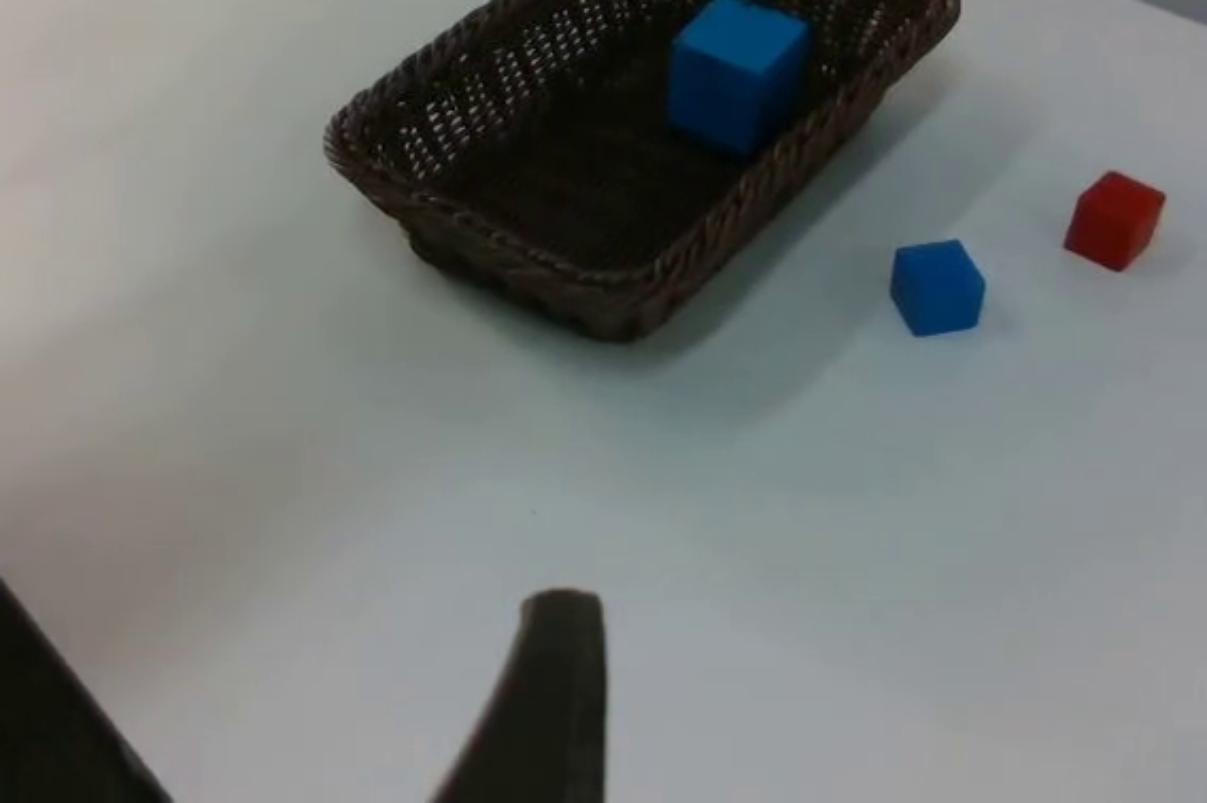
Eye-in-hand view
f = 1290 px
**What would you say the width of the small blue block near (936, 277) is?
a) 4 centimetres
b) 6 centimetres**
a

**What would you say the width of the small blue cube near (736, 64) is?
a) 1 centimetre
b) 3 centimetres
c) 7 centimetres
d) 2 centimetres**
c

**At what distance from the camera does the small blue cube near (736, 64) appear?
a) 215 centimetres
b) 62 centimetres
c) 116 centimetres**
b

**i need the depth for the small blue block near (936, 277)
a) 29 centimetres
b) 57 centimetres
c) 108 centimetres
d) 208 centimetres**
b

